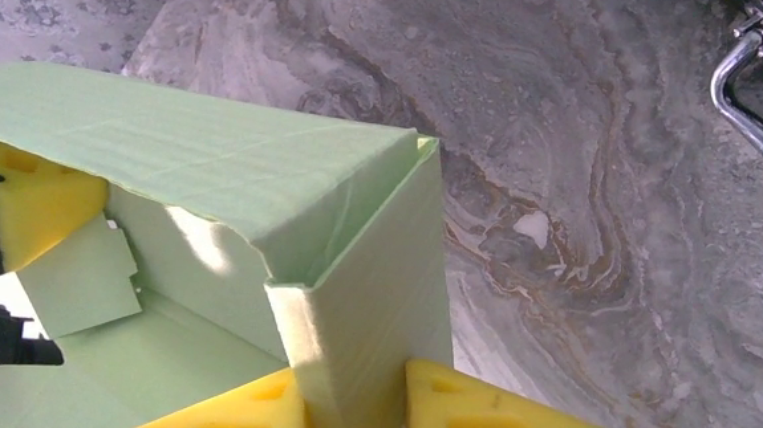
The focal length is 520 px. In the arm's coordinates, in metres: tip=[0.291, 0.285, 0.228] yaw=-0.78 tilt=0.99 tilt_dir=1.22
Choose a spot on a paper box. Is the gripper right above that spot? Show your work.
Paper box: at (280, 231)
Spot straight below the gripper: (587, 406)
Error right in the picture ≈ 0.011 m (as if seen from straight overhead; perspective puts the point's pixel left of the landing spot)
Error up in the picture ≈ 0.017 m
Picture right, in the arm's axes = (cos(yaw), sin(yaw)) = (cos(-0.78), sin(-0.78)) = (0.711, -0.703)
Picture up, in the arm's axes = (-sin(yaw), cos(yaw)) = (0.703, 0.711)
Move = error right · picture right + error up · picture up = 0.011 · (0.711, -0.703) + 0.017 · (0.703, 0.711) = (0.020, 0.004) m
Target = tip + move = (0.291, 0.285) + (0.020, 0.004) = (0.311, 0.289) m
Length of the move = √(0.020² + 0.004²) = 0.02040 m
Lined up (within 0.02 m)? 0.02040 ≥ 0.02, so no
